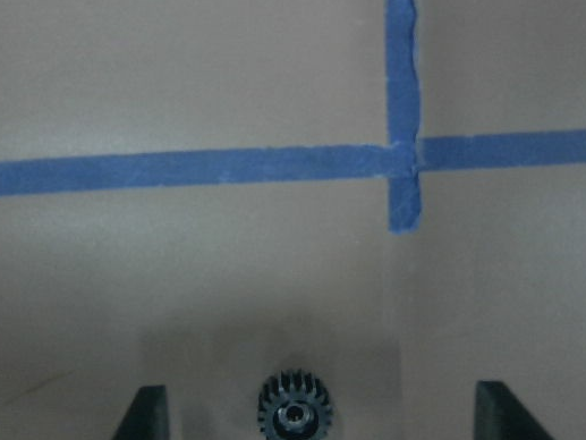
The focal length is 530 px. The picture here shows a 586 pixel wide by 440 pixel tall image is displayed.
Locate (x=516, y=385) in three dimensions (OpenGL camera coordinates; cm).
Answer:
(7.0, -5.1, -16.7)

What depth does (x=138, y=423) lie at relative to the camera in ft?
0.408

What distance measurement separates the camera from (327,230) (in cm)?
15.6

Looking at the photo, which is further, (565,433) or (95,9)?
(565,433)

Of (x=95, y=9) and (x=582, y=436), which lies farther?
(x=582, y=436)

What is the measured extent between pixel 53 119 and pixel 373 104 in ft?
0.299

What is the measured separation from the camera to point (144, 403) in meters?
0.135

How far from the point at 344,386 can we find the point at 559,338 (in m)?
0.068

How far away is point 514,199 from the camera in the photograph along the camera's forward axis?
0.519 feet

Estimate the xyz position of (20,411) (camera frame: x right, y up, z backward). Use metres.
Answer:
(-0.083, -0.058, -0.159)

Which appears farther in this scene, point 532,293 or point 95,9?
point 532,293

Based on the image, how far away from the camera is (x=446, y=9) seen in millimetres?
149

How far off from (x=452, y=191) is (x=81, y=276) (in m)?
0.113

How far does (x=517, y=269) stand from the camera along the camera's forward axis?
162 mm

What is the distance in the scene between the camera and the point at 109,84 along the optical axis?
14.6 centimetres

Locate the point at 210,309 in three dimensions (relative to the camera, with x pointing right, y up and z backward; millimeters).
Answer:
(-25, -27, -157)

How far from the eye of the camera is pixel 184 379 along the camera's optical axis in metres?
0.160

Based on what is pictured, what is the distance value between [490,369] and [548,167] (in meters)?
0.064

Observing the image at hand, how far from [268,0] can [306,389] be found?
0.112 metres

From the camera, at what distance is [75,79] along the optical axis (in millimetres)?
145

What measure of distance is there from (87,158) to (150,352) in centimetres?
6.0
